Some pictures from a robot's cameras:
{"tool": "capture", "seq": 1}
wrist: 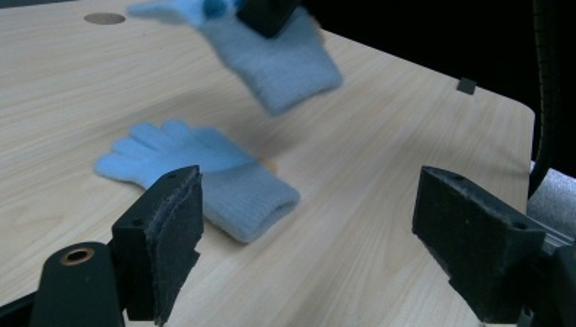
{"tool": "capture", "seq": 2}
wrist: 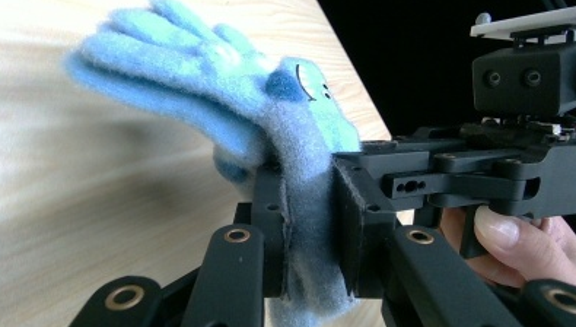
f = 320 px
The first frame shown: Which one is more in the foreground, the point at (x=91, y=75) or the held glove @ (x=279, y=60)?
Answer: held glove @ (x=279, y=60)
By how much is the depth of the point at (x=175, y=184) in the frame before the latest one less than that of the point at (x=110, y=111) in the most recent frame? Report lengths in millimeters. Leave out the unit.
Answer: 61
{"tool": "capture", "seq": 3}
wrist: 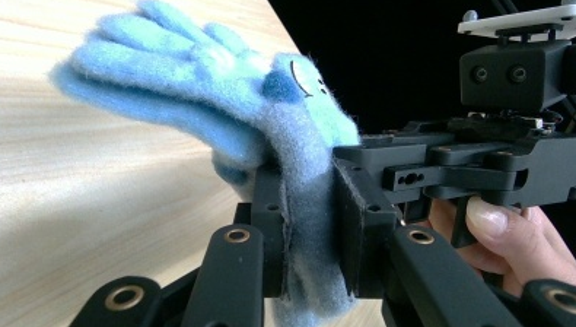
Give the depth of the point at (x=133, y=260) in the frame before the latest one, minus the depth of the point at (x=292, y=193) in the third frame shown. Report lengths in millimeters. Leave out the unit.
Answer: 44
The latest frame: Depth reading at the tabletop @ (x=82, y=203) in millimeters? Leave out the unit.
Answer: 168
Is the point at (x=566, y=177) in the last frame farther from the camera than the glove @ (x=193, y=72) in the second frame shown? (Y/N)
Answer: Y
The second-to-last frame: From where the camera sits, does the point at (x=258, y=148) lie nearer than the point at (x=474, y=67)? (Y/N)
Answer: Y
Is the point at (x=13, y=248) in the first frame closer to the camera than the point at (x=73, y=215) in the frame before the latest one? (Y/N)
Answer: N
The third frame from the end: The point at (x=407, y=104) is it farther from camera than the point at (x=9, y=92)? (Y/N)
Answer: Y
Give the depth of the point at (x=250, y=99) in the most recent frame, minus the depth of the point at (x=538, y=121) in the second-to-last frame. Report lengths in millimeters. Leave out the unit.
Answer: -77
